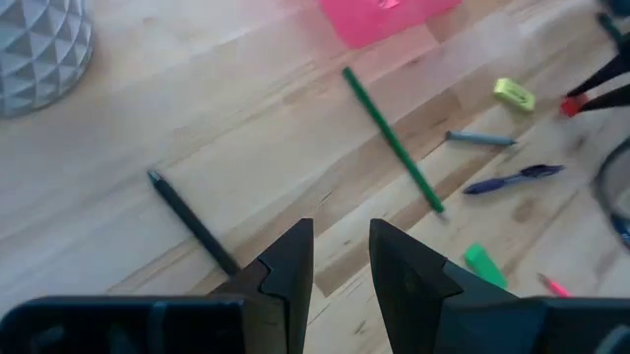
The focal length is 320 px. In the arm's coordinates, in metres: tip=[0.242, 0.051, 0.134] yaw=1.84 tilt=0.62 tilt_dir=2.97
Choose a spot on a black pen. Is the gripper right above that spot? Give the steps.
Black pen: at (228, 265)
Spot straight below the gripper: (274, 242)
Gap right in the picture ≈ -0.035 m
Gap up in the picture ≈ -0.017 m
Picture right, in the arm's axes = (cos(yaw), sin(yaw)) = (cos(1.84), sin(1.84)) = (-0.266, 0.964)
Picture up, in the arm's axes = (-sin(yaw), cos(yaw)) = (-0.964, -0.266)
Move = gap right · picture right + gap up · picture up = -0.035 · (-0.266, 0.964) + (-0.017) · (-0.964, -0.266) = (0.026, -0.029) m
New position = tip + move = (0.242, 0.051) + (0.026, -0.029) = (0.268, 0.022) m
Length of the move = √(0.026² + (-0.029)²) = 0.039 m
Lined up (within 0.02 m)? 0.039 ≥ 0.02, so no
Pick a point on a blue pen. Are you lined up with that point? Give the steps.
Blue pen: at (538, 171)
Spot straight below the gripper: (274, 242)
Gap right in the picture ≈ 0.283 m
Gap up in the picture ≈ 0.073 m
Picture right, in the arm's axes = (cos(yaw), sin(yaw)) = (cos(1.84), sin(1.84)) = (-0.266, 0.964)
Picture up, in the arm's axes = (-sin(yaw), cos(yaw)) = (-0.964, -0.266)
Move = gap right · picture right + gap up · picture up = 0.283 · (-0.266, 0.964) + 0.073 · (-0.964, -0.266) = (-0.146, 0.253) m
New position = tip + move = (0.242, 0.051) + (-0.146, 0.253) = (0.096, 0.304) m
Length of the move = √((-0.146)² + 0.253²) = 0.292 m
Lined up (within 0.02 m)? 0.292 ≥ 0.02, so no
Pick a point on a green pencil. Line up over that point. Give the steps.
Green pencil: at (350, 78)
Spot straight below the gripper: (274, 242)
Gap right in the picture ≈ 0.067 m
Gap up in the picture ≈ 0.150 m
Picture right, in the arm's axes = (cos(yaw), sin(yaw)) = (cos(1.84), sin(1.84)) = (-0.266, 0.964)
Picture up, in the arm's axes = (-sin(yaw), cos(yaw)) = (-0.964, -0.266)
Move = gap right · picture right + gap up · picture up = 0.067 · (-0.266, 0.964) + 0.150 · (-0.964, -0.266) = (-0.162, 0.025) m
New position = tip + move = (0.242, 0.051) + (-0.162, 0.025) = (0.080, 0.076) m
Length of the move = √((-0.162)² + 0.025²) = 0.164 m
Lined up before moving (within 0.02 m)? 0.164 ≥ 0.02, so no
